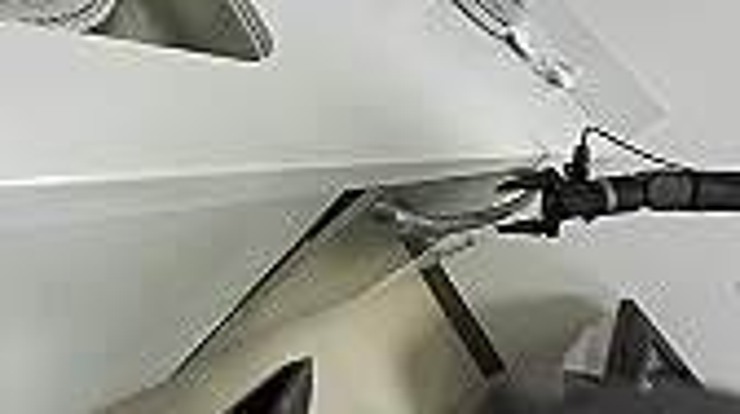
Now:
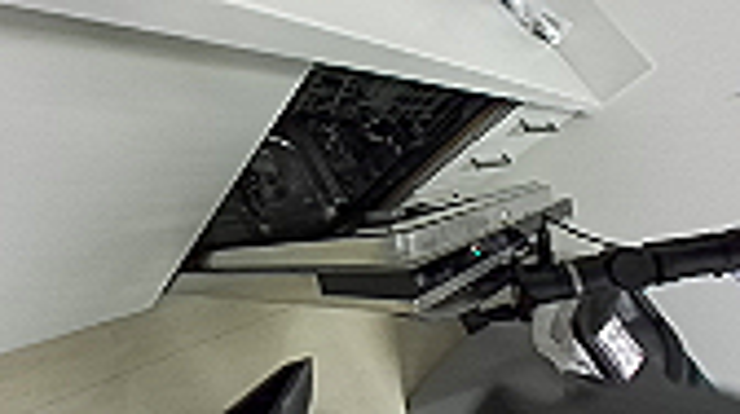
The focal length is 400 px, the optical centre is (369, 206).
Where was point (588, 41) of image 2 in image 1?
[602, 86]
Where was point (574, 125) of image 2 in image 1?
hidden
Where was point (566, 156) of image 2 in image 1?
hidden
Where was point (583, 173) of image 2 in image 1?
hidden
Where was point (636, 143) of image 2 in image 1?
hidden
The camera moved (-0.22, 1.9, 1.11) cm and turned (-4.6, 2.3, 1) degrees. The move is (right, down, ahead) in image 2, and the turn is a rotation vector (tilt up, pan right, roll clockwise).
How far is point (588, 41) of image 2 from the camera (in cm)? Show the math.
In image 1: (602, 86)
Lens distortion: small
Corrected for the turn = (602, 86) rotated by (4.6, -2.3, -1) degrees = (585, 49)
Parallax in y = 49 - 41 = 8 px, too small to triangulate
Depth ~ 127.8 cm
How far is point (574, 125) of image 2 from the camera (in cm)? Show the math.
In image 1: hidden, so can't triangulate
Depth ~ 135.1 cm
